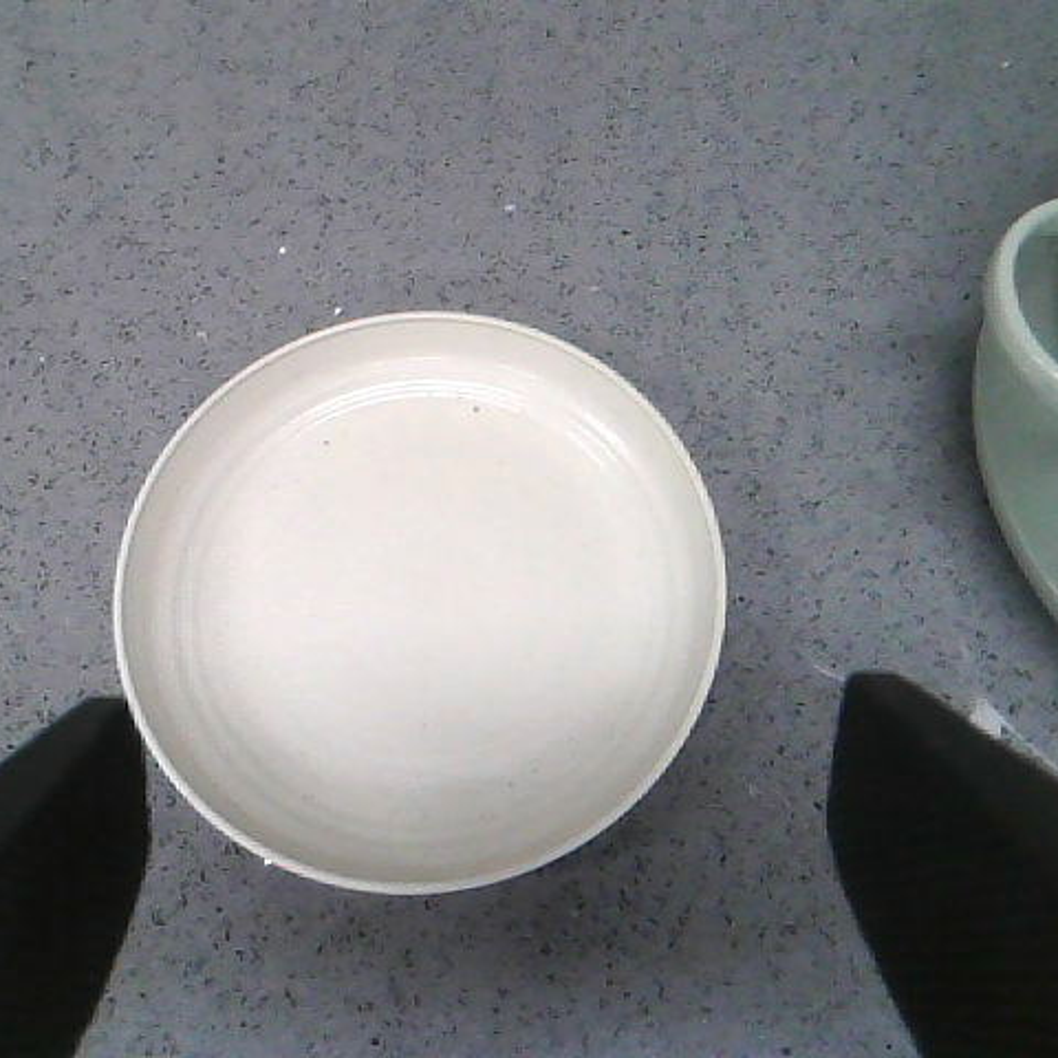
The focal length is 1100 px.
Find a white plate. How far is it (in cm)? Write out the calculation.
Location: (419, 596)
Opposite edges: (113, 602), (726, 602)
Size in pixels = 726 - 113 = 613 px
Real size: about 19.3 cm
Depth = focal length * real size / size in pixels = 1100 * 19.3 / 613 = 34.6 cm
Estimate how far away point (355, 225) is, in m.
0.446
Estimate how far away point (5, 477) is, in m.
0.400
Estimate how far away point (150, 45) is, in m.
0.492
